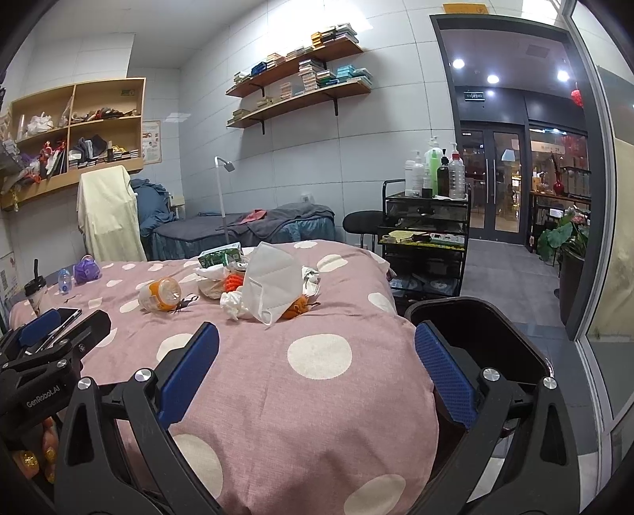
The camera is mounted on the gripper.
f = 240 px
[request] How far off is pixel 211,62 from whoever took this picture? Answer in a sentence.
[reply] Pixel 211,62 lies at roughly 75.7 inches from the camera.
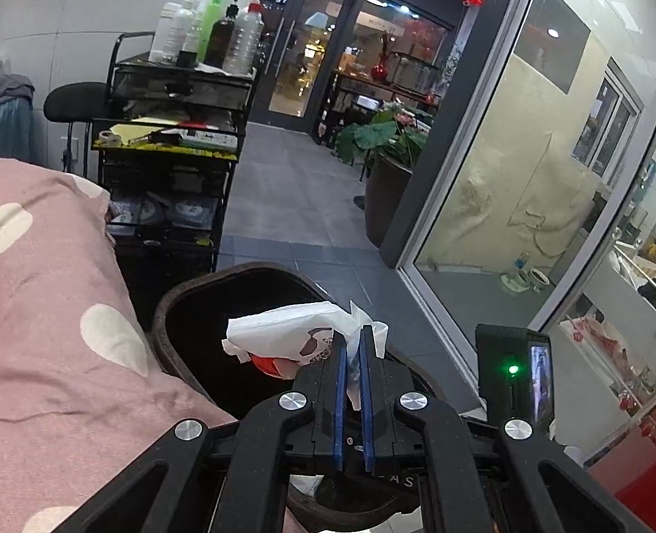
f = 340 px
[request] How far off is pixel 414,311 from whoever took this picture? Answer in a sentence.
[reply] Pixel 414,311 lies at roughly 60.8 inches from the camera.
